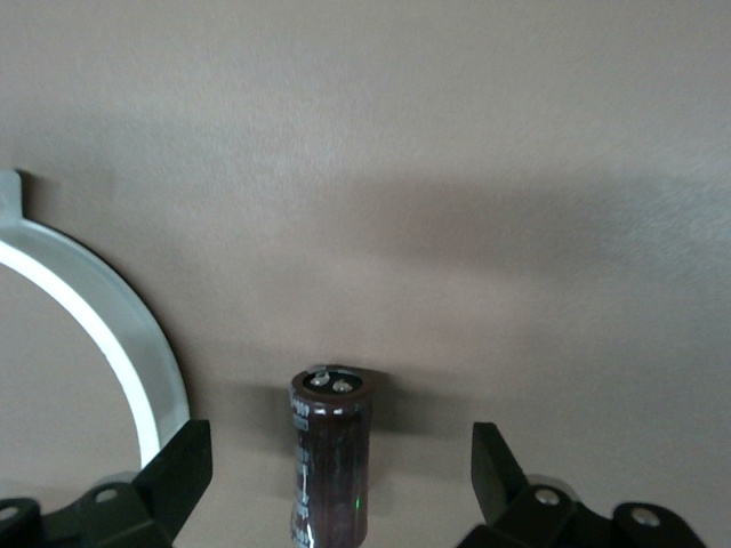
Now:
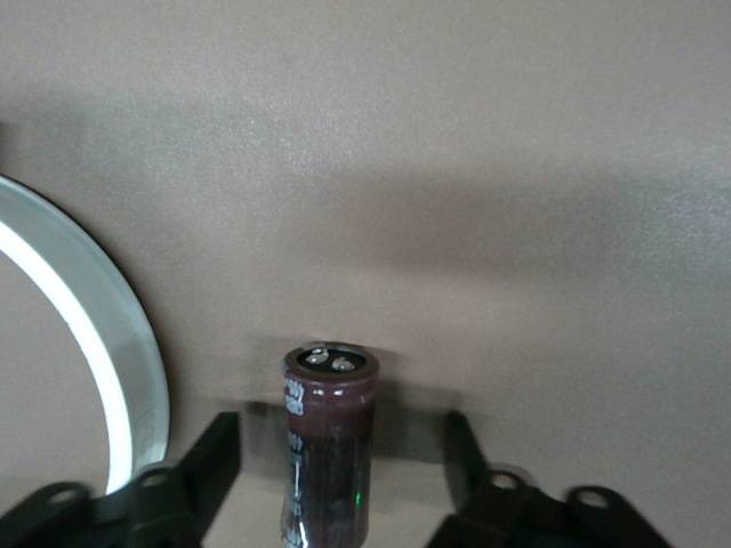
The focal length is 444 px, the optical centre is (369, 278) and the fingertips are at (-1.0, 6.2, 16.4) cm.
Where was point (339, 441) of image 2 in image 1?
[340, 452]
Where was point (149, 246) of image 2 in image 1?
[162, 269]
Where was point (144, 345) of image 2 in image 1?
[163, 360]
